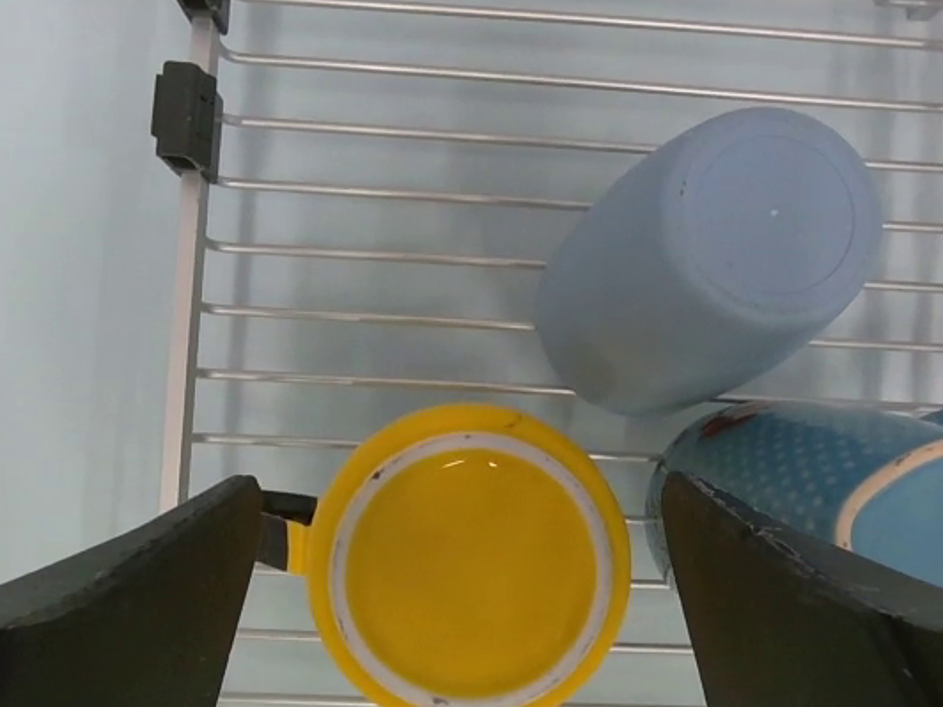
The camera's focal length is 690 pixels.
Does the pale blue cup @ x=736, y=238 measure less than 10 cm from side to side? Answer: yes
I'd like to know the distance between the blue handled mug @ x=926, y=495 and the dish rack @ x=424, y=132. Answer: Around 23.4 cm.
